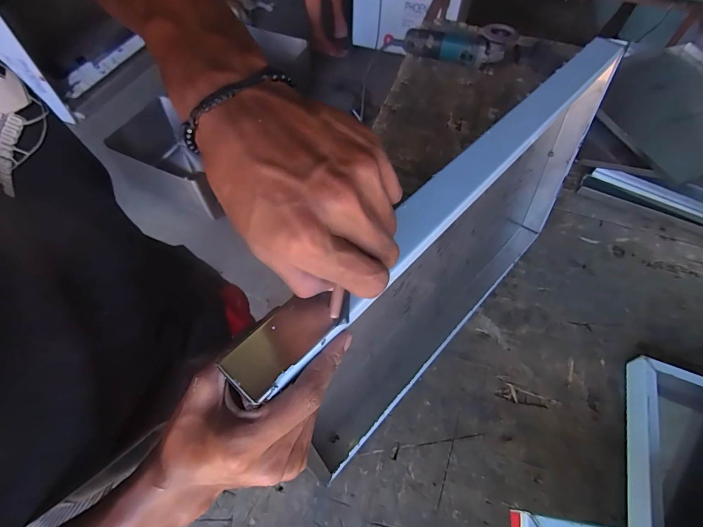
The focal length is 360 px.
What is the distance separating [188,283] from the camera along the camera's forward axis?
0.413 meters

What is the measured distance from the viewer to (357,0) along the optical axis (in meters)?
2.360

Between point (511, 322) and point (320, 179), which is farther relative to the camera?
point (511, 322)

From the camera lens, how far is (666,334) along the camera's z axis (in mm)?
597

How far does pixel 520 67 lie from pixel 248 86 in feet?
3.556

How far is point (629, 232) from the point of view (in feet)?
2.327

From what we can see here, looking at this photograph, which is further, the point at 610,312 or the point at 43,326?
the point at 610,312

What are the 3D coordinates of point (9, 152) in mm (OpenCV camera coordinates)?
(-224, -73, 234)

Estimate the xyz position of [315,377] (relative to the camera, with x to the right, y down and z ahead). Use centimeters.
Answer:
(-2.1, 6.6, 20.7)

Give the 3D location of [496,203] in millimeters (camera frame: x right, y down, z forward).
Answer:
(207, -85, 511)

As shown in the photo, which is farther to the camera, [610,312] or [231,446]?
[610,312]

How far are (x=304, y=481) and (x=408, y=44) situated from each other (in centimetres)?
107.5

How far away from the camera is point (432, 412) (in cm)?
51.4

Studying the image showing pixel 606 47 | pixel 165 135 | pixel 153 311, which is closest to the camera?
pixel 153 311

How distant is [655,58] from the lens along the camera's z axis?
0.934 meters

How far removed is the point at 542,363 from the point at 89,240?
60.3 cm

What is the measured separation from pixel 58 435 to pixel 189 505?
0.114m

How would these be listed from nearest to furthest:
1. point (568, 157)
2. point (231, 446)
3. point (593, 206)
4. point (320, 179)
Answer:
point (320, 179), point (231, 446), point (568, 157), point (593, 206)

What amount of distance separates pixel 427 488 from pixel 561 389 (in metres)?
0.251

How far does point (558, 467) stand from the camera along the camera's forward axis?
485mm

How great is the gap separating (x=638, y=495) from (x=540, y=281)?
0.325 meters

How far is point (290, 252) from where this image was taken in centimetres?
16.9

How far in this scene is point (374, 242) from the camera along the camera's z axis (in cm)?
18.7
